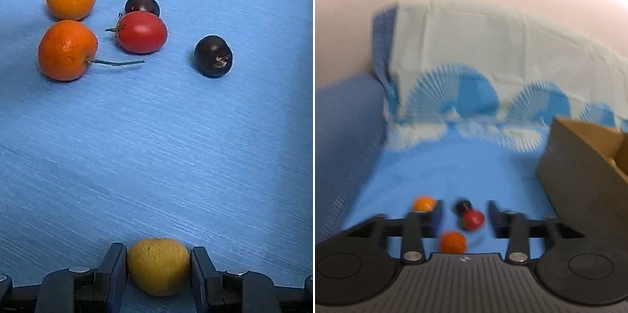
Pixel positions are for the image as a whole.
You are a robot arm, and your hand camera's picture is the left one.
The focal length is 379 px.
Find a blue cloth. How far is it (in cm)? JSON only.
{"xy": [11, 155], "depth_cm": 19.8}
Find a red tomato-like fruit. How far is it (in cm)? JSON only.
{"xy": [141, 31], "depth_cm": 24.3}
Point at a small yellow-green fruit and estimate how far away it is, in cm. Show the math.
Pixel: (159, 266)
Endpoints: (159, 237), (159, 297)
Apparent size = 297 − 237 = 60 px
Actual size ≈ 2.3 cm
Distance from the camera = focal length × actual size ÷ apparent size = 379 × 2.3 ÷ 60 = 14.5 cm
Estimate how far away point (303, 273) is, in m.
0.174
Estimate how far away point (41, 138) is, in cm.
20.7
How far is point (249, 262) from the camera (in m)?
0.176
